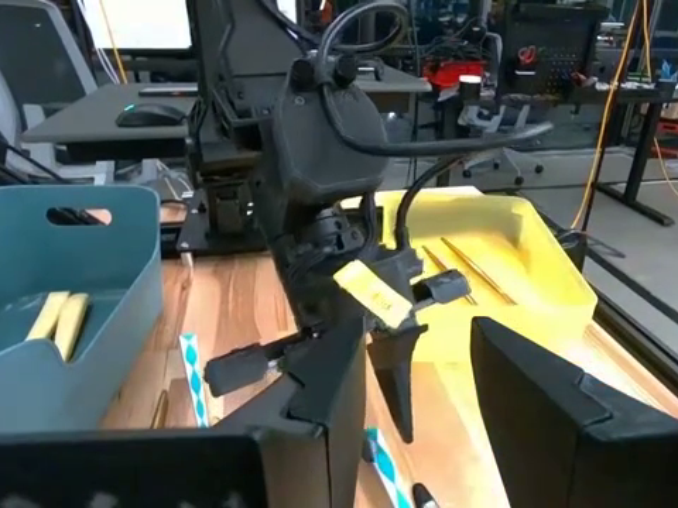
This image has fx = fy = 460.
**Compute the depth of point (554, 171) in camera coordinates.
A) 3411 millimetres
B) 1747 millimetres
C) 895 millimetres
D) 6659 millimetres**
A

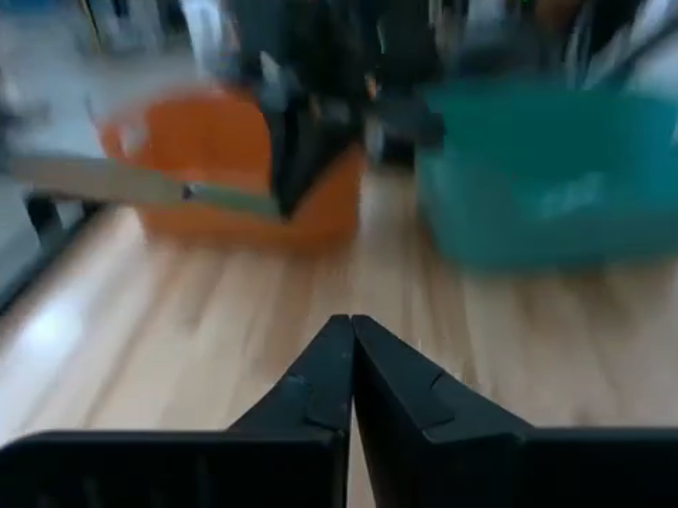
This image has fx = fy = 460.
**Compute the depth of point (273, 297) in camera coordinates.
A) 877 millimetres
B) 1846 millimetres
C) 198 millimetres
D) 417 millimetres**
D

